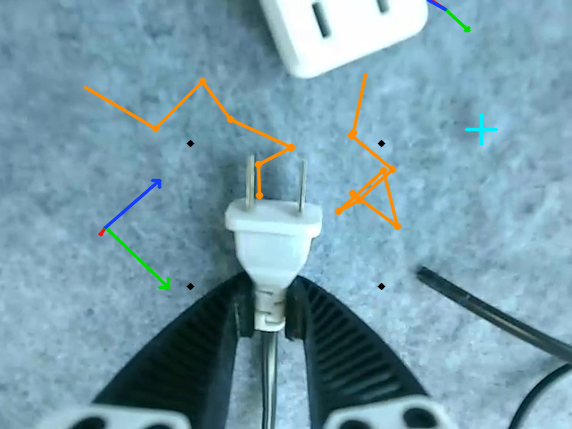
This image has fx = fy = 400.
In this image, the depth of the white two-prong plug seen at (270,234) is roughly 4 in.
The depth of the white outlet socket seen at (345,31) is 3 in.
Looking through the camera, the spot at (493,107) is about 4 in away.
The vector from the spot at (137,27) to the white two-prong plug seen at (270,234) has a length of 2 in.
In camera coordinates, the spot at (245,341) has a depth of 5 in.
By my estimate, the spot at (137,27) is 4 in from the camera.
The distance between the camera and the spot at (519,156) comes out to 4 in.
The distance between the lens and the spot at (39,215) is 4 in.
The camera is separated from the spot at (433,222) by 4 in.
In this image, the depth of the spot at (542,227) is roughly 4 in.
